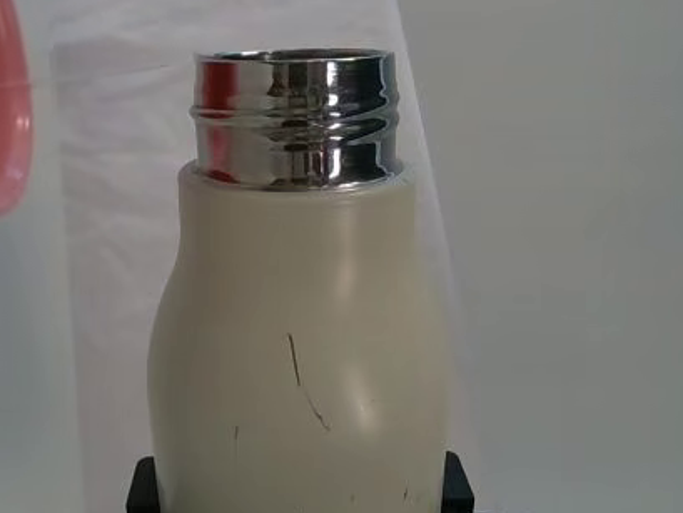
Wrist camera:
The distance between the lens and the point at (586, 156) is 73.9 centimeters.
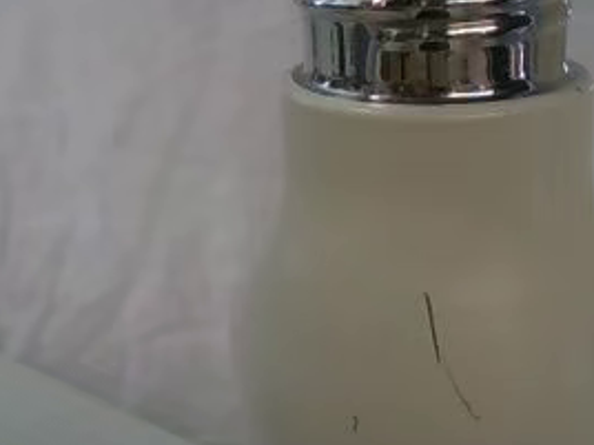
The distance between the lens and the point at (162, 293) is 61.4 centimeters.
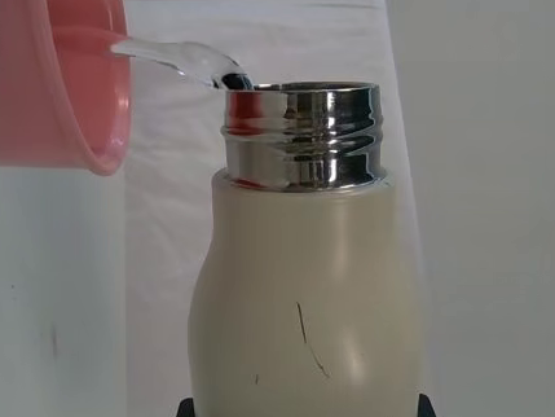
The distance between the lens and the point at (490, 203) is 71.1 centimeters.
